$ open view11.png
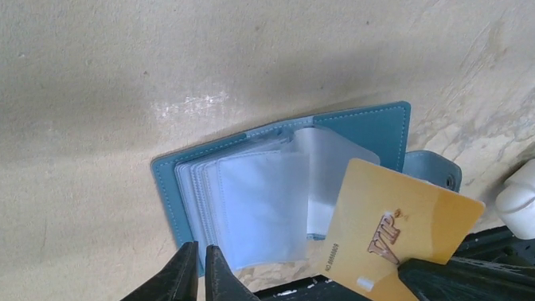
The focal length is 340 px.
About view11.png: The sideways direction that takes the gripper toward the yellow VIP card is right.
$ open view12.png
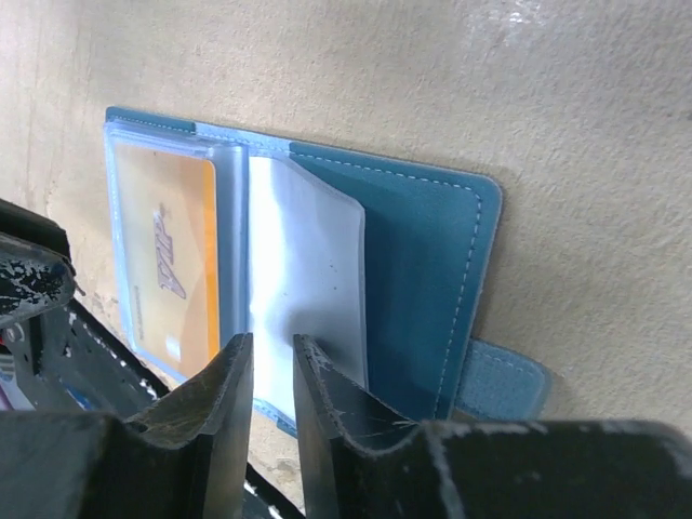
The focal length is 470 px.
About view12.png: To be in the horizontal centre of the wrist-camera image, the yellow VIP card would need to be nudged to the right.
